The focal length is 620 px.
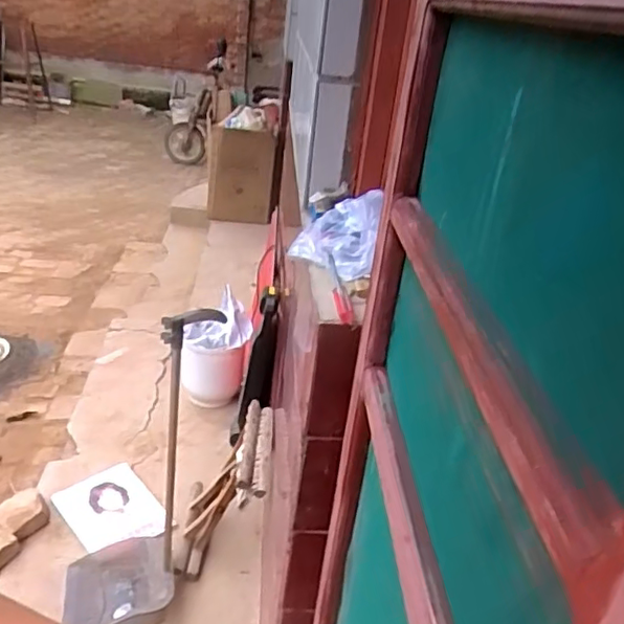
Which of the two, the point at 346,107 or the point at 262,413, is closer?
the point at 346,107

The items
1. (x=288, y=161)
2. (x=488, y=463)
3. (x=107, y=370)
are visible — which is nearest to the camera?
(x=488, y=463)

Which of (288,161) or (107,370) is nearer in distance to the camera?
(107,370)

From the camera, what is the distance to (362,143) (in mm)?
1147

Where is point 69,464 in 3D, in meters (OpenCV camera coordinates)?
(-0.817, 0.514, 2.080)

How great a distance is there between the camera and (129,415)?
7.283 feet

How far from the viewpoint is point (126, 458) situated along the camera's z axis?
2089mm

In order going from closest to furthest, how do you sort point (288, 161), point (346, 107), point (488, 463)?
point (488, 463) → point (346, 107) → point (288, 161)

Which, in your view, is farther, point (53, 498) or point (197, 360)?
point (197, 360)

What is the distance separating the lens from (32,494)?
180.0 cm

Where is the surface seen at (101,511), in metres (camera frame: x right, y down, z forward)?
(-0.631, 0.597, 1.847)

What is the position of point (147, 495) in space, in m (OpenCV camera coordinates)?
(-0.501, 0.558, 1.873)

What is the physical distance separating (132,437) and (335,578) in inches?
53.80

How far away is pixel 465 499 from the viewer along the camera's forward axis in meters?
0.685

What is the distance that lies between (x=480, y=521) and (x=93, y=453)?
1.751 metres

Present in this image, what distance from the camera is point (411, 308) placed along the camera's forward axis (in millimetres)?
725

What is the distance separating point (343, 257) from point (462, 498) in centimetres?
45.1

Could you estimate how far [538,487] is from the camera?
28.9cm

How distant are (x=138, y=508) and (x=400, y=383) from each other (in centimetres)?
136.2

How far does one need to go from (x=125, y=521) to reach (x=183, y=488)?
20.6 cm

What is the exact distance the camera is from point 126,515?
184.2cm

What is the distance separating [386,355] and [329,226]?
0.375m

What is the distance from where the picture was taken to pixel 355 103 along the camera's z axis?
1140 mm
